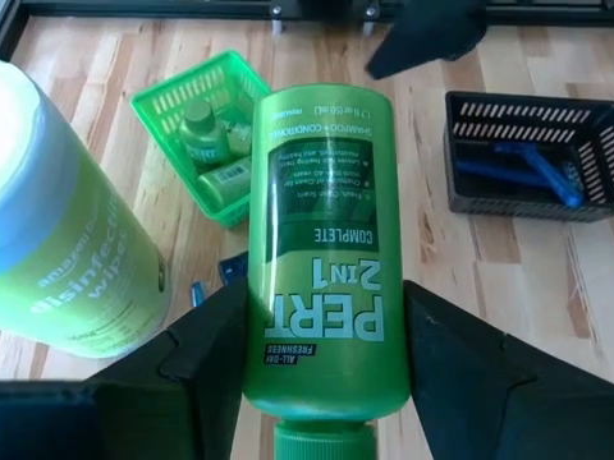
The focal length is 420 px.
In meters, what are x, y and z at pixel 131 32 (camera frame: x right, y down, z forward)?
(-0.211, -0.237, 0.485)

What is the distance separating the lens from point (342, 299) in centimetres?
9.0

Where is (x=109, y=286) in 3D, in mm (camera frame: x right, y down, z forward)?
(-116, 33, 236)

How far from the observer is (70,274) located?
7.85 inches

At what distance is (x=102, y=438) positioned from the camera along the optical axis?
34mm

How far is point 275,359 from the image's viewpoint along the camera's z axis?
0.290 ft

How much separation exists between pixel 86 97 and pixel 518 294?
476 millimetres

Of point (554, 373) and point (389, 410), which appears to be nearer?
point (554, 373)

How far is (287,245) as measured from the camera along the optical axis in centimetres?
9.3

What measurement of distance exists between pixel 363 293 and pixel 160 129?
336mm

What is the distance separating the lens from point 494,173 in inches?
15.81

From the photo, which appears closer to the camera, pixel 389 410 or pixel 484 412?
pixel 484 412

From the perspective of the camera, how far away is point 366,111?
0.342ft

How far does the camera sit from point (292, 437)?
3.41 inches

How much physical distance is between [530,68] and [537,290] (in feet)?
0.88

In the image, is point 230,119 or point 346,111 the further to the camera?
point 230,119

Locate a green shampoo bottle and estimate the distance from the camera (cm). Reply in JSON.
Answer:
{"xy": [312, 243], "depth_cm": 9.2}

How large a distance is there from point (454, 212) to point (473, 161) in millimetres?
55
